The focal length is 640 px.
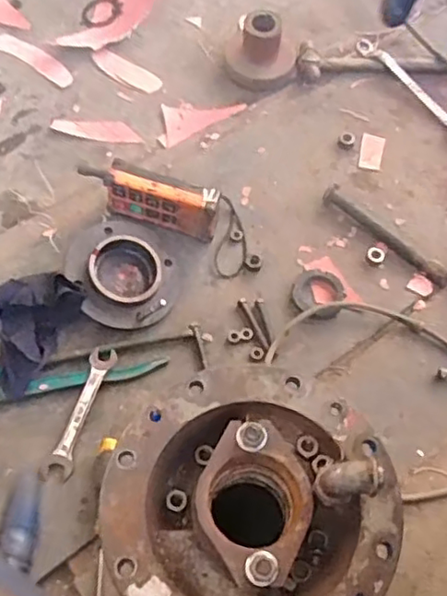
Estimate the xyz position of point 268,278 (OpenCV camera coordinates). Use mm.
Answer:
(65, -24, 903)

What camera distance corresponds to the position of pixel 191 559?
0.50m

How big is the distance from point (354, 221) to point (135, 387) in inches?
16.11

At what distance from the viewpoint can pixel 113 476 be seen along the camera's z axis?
51.0 cm

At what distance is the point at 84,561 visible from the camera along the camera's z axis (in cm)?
71.6

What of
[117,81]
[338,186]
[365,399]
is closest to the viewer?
[365,399]

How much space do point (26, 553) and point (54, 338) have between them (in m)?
0.52

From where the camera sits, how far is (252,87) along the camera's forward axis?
1088mm

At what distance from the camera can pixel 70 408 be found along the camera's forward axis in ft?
2.61

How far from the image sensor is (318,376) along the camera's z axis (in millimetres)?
840

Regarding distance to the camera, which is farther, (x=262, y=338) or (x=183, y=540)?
(x=262, y=338)

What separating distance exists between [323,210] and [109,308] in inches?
14.04

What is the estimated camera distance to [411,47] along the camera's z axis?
3.655 feet

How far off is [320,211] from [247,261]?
0.15 metres

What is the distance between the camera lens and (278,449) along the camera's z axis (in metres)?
0.51

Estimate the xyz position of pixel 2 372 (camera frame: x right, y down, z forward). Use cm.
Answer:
(-27.7, 9.6, 80.6)

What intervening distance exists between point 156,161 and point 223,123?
0.13m

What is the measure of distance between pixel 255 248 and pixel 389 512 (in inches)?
19.52

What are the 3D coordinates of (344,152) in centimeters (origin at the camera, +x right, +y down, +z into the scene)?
(19.1, -22.4, 102.0)

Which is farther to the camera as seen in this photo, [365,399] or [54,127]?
[54,127]

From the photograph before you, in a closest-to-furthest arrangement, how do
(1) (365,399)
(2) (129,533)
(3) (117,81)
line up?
(2) (129,533)
(1) (365,399)
(3) (117,81)

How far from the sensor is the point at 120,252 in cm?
87.1

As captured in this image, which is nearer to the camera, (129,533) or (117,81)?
(129,533)
